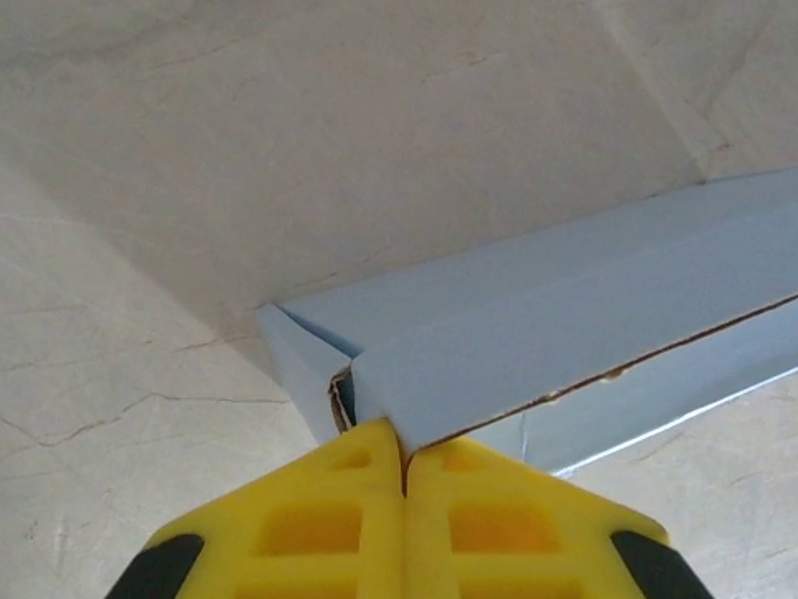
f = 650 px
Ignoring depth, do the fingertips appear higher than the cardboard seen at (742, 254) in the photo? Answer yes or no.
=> no
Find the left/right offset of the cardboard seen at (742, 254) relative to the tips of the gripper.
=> right 67 millimeters
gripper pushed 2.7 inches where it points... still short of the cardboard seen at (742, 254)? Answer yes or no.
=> no
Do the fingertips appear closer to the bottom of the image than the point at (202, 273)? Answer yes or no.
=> yes
